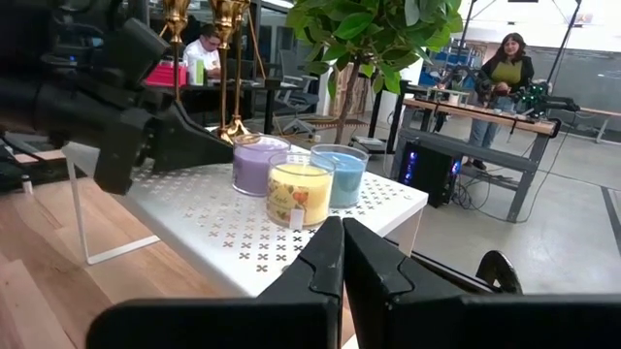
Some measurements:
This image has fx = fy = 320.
the spot at [549, 230] observed depth:
263 centimetres
the spot at [201, 249] or the spot at [55, 233] farther away:
The spot at [55, 233]
camera range to the person seen at [505, 62]:
288 centimetres
real distance the spot at [55, 233] to the person seen at [505, 62]:
341 centimetres
farther from lens, the spot at [534, 253] or the spot at [577, 174]:
The spot at [577, 174]
viewer distance to the spot at [607, 157]:
466 centimetres
